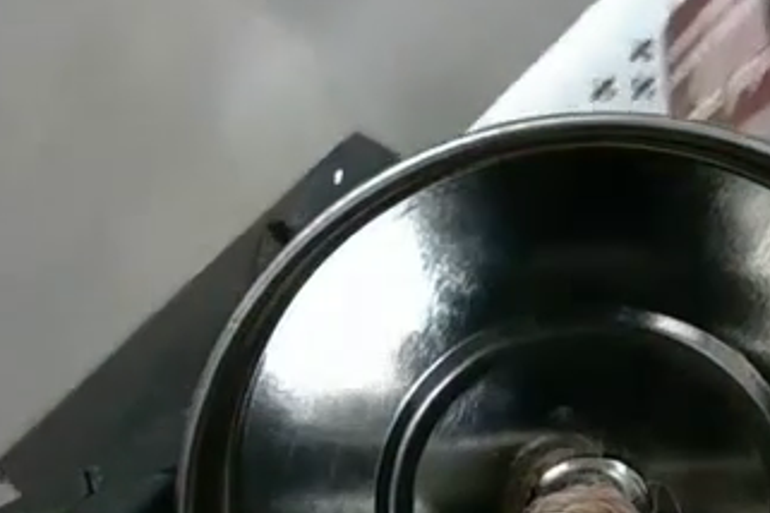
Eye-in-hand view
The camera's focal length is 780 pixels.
What's the camera depth reading for the silver-grey holder at pixel x=605, y=449 in cm? No need to be exact. -> 9
